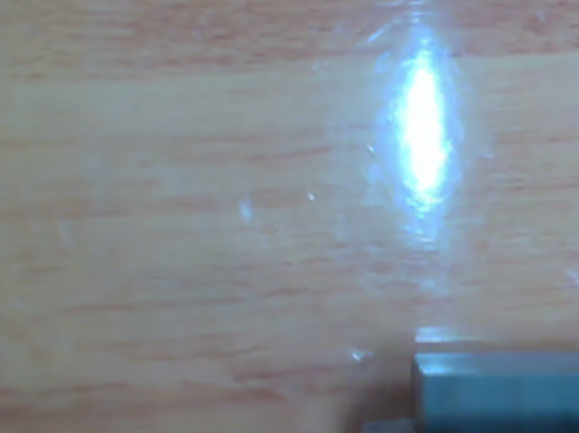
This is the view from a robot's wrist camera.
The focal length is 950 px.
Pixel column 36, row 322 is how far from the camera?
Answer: About 8.7 inches.
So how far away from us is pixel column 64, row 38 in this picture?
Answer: About 8.7 inches.
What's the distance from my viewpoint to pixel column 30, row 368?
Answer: About 8.7 inches.
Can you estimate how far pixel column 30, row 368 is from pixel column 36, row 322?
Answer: About 0.4 inches.
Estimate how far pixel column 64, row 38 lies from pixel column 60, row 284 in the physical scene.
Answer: About 2.2 inches.
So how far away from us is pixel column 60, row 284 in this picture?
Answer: About 8.7 inches.
